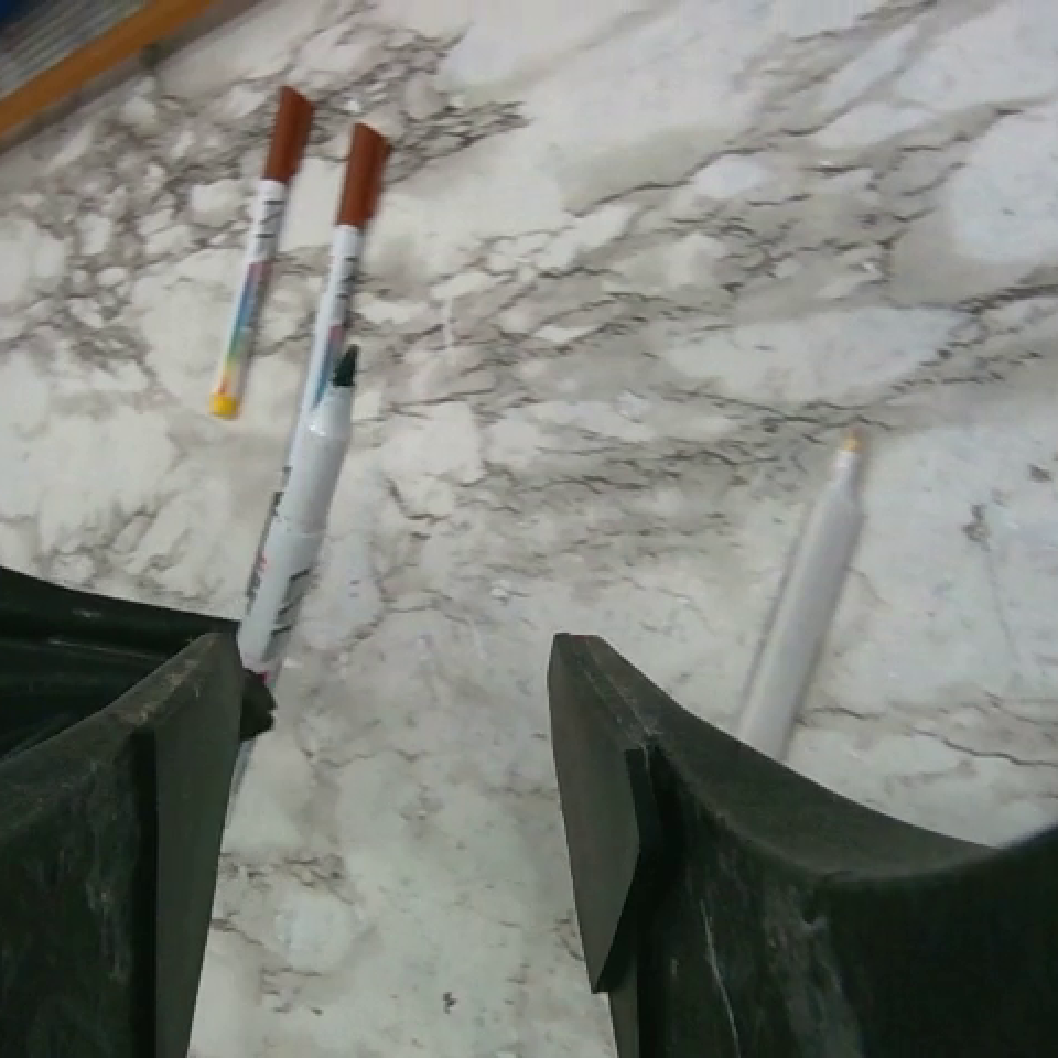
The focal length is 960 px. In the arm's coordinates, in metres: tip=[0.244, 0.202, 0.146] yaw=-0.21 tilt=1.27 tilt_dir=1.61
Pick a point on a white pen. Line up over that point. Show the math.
White pen: at (834, 523)
Going straight down, the gripper lands at: (718, 724)
Error right in the image ≈ 0.037 m
Error up in the image ≈ 0.048 m
Image right, in the arm's axes = (cos(yaw), sin(yaw)) = (cos(-0.21), sin(-0.21)) = (0.978, -0.208)
Image up, in the arm's axes = (-sin(yaw), cos(yaw)) = (0.208, 0.978)
Move = error right * image right + error up * image up = 0.037 * (0.978, -0.208) + 0.048 * (0.208, 0.978) = (0.046, 0.039) m
Goal = tip + move = (0.244, 0.202) + (0.046, 0.039) = (0.290, 0.241) m
Distance to move = sqrt(0.046^2 + 0.039^2) = 0.060 m
Already lined up (within 0.02 m)? 0.060 >= 0.02, so no
